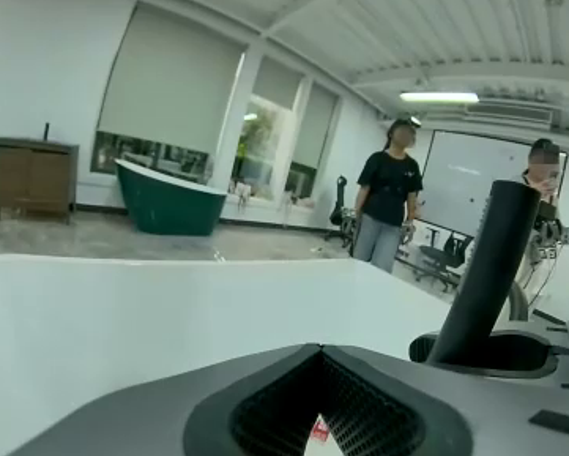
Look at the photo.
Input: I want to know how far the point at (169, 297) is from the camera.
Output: I'd estimate 0.65 metres.
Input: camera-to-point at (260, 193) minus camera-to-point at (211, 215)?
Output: Depth difference is 1.19 metres.
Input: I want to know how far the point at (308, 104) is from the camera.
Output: About 3.57 metres.
